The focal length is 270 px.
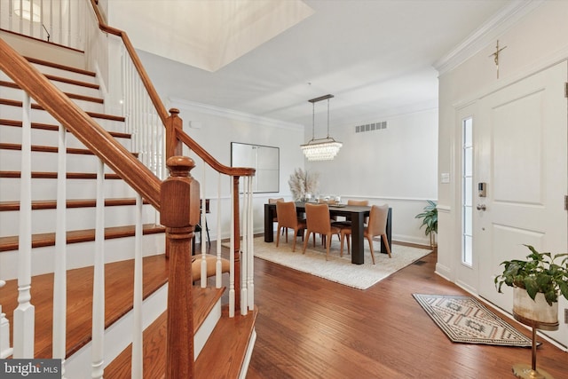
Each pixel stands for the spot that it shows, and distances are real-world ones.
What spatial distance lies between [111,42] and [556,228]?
14.2 feet

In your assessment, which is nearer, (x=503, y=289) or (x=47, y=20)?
(x=503, y=289)

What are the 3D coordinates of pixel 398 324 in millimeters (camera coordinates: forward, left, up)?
(2301, -961, -1136)

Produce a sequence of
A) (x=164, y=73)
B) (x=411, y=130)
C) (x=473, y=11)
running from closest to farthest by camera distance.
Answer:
1. (x=473, y=11)
2. (x=164, y=73)
3. (x=411, y=130)

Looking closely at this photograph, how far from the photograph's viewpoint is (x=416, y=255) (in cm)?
448

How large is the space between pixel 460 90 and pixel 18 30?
6.03 metres

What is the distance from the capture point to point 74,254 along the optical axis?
1616 millimetres

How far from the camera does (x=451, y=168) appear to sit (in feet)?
11.0

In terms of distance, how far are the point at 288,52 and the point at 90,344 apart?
10.8 feet

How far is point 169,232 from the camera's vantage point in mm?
680

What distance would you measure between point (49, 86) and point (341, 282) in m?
3.12

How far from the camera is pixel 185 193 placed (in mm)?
667

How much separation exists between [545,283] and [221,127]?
17.8ft

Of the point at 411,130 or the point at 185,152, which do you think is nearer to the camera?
the point at 185,152

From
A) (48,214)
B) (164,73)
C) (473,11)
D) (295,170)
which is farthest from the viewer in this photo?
(295,170)

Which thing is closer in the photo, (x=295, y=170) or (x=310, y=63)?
(x=310, y=63)

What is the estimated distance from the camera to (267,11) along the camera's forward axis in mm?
3064

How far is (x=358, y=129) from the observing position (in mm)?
6605

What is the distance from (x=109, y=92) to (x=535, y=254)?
12.8ft

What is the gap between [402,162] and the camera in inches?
227

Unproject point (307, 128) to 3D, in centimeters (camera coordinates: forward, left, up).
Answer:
(758, -65, 170)

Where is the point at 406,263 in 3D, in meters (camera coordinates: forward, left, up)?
(4.01, -1.79, -1.08)

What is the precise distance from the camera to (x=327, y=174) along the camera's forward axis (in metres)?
7.29
